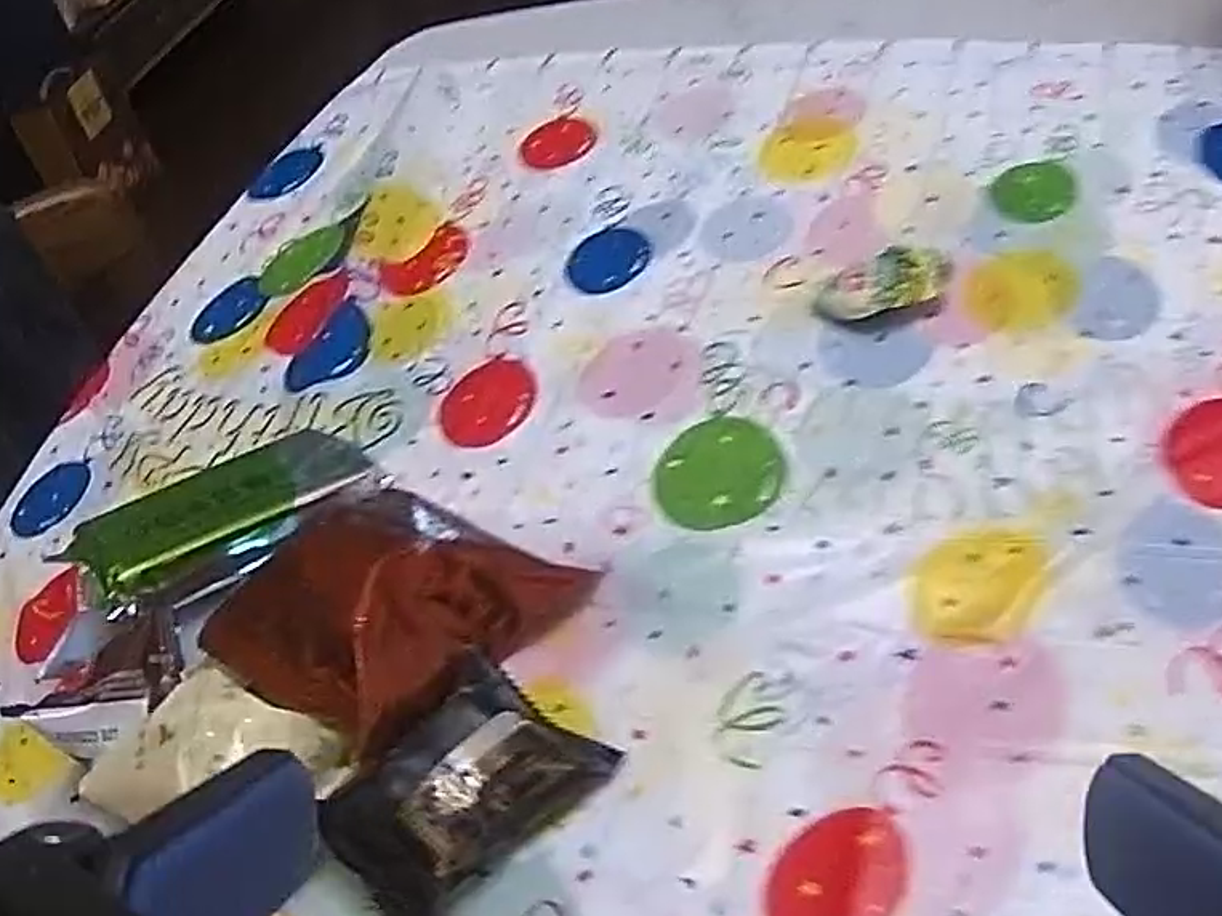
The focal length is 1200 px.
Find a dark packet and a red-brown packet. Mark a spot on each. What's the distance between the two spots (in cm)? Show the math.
Dark packet: pixel (486, 771), depth ≈ 31.0 cm
Red-brown packet: pixel (351, 626), depth ≈ 31.5 cm
Difference in the image plane ≈ 5.3 cm
Depth difference = 31.5 − 31.0 = 0.5 cm
Total distance = √(difference in the image plane² + depth difference²) = √(5.3² + 0.5²) = 5.3 cm
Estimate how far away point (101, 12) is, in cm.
223.6
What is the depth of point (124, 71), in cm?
230.0
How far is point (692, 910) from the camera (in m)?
0.297
